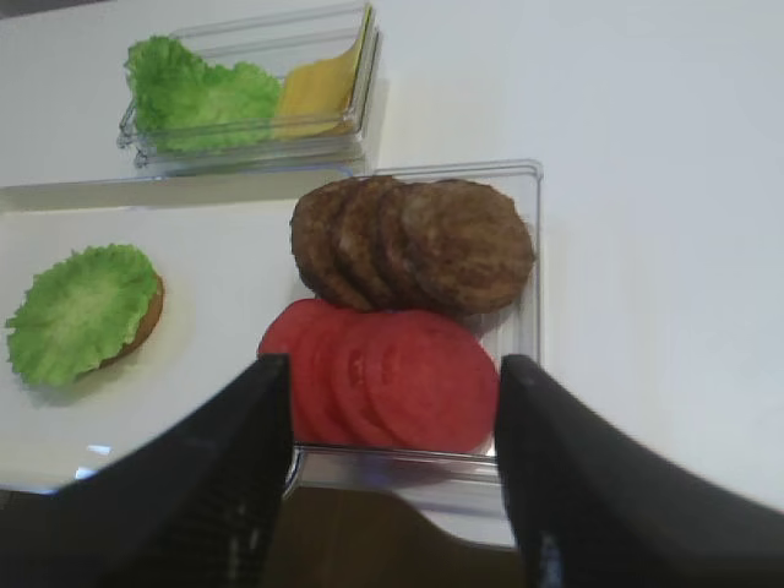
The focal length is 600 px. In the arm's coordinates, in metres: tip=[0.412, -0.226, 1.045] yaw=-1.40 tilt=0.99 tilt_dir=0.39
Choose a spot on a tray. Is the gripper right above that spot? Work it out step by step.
Tray: at (234, 295)
Spot straight below the gripper: (527, 557)
Error right in the image ≈ -0.190 m
Error up in the image ≈ 0.180 m
Image right, in the arm's axes = (cos(yaw), sin(yaw)) = (cos(-1.40), sin(-1.40)) = (0.170, -0.985)
Image up, in the arm's axes = (-sin(yaw), cos(yaw)) = (0.985, 0.170)
Move = error right · image right + error up · image up = -0.190 · (0.170, -0.985) + 0.180 · (0.985, 0.170) = (0.145, 0.218) m
Target = tip + move = (0.412, -0.226) + (0.145, 0.218) = (0.557, -0.008) m
Length of the move = √(0.145² + 0.218²) = 0.262 m
Lined up (within 0.02 m)? 0.262 ≥ 0.02, so no
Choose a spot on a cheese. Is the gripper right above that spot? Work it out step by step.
Cheese: at (321, 83)
Spot straight below the gripper: (527, 557)
Error right in the image ≈ -0.122 m
Error up in the image ≈ 0.356 m
Image right, in the arm's axes = (cos(yaw), sin(yaw)) = (cos(-1.40), sin(-1.40)) = (0.170, -0.985)
Image up, in the arm's axes = (-sin(yaw), cos(yaw)) = (0.985, 0.170)
Move = error right · image right + error up · image up = -0.122 · (0.170, -0.985) + 0.356 · (0.985, 0.170) = (0.330, 0.181) m
Target = tip + move = (0.412, -0.226) + (0.330, 0.181) = (0.742, -0.045) m
Length of the move = √(0.330² + 0.181²) = 0.376 m
Lined up (within 0.02 m)? 0.376 ≥ 0.02, so no
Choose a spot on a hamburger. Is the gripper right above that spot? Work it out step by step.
Hamburger: at (85, 312)
Spot straight below the gripper: (527, 557)
Error right in the image ≈ -0.294 m
Error up in the image ≈ 0.168 m
Image right, in the arm's axes = (cos(yaw), sin(yaw)) = (cos(-1.40), sin(-1.40)) = (0.170, -0.985)
Image up, in the arm's axes = (-sin(yaw), cos(yaw)) = (0.985, 0.170)
Move = error right · image right + error up · image up = -0.294 · (0.170, -0.985) + 0.168 · (0.985, 0.170) = (0.116, 0.318) m
Target = tip + move = (0.412, -0.226) + (0.116, 0.318) = (0.528, 0.092) m
Length of the move = √(0.116² + 0.318²) = 0.338 m
Lined up (within 0.02 m)? 0.338 ≥ 0.02, so no
